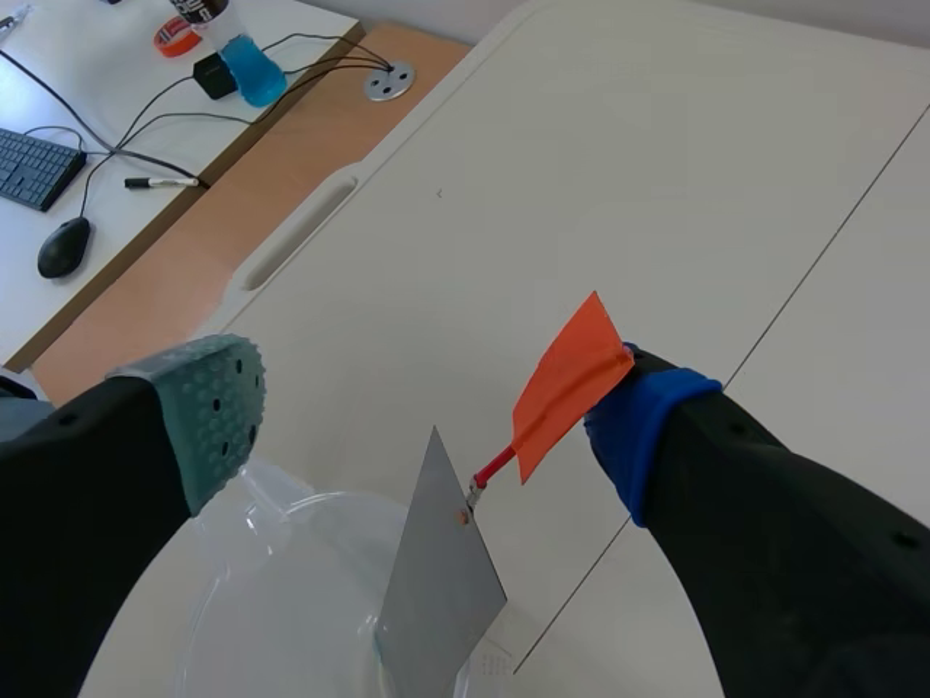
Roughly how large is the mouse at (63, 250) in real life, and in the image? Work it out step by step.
True span ≈ 9.7 cm
Edge pixels: (40, 274), (91, 224)
Span in the image = √((91 - 40)² + (274 - 224)²) = 71 px
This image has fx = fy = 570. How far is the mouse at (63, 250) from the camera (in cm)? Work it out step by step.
Depth = focal length × true span / span in the image = 570 × 9.7 / 71 = 77.9 cm
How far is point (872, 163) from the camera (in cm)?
28.1
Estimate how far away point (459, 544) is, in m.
0.133
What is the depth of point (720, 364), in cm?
25.8
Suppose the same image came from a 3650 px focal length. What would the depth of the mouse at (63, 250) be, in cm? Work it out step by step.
Depth = focal length × true span / span in the image = 3650 × 9.7 / 71 = 498.7 cm
